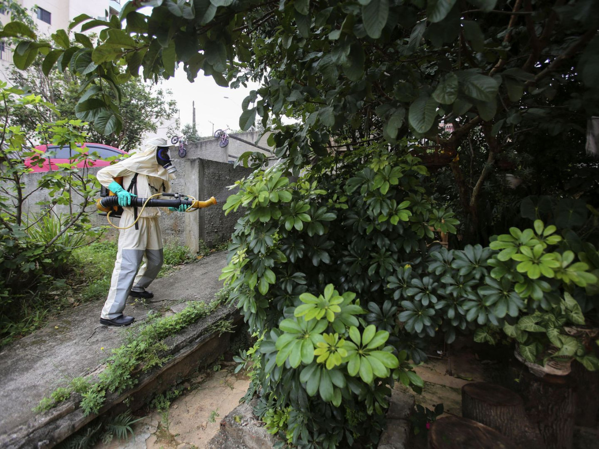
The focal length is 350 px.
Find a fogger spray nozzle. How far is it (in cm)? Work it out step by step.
Location: (153, 202)
Opposite edges: (96, 203), (215, 202)
Size in pixels = √((215 - 96)² + (203 - 202)²) = 119 px
Physical size ≈ 107.8 cm
Distance = focal length × physical size / size in pixels = 350 × 107.8 / 119 = 317.1 cm
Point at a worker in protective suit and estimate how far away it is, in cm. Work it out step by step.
Location: (143, 231)
Opposite edges: (121, 324), (149, 141)
Size in pixels = √((149 - 121)² + (324 - 141)²) = 185 px
Physical size ≈ 171.6 cm
Distance = focal length × physical size / size in pixels = 350 × 171.6 / 185 = 324.6 cm
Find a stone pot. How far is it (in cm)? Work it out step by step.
Location: (549, 366)
Opposite edges: (514, 355), (571, 368)
Size in pixels = √((571 - 514)² + (368 - 355)²) = 58 px
Physical size ≈ 31.7 cm
Distance = focal length × physical size / size in pixels = 350 × 31.7 / 58 = 191.3 cm
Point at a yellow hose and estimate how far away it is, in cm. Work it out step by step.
Location: (160, 194)
Opposite edges: (107, 220), (215, 199)
Size in pixels = √((215 - 107)² + (220 - 199)²) = 110 px
Physical size ≈ 93.9 cm
Distance = focal length × physical size / size in pixels = 350 × 93.9 / 110 = 298.8 cm
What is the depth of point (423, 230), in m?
1.92
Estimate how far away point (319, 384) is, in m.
1.51
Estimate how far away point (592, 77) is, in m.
1.33
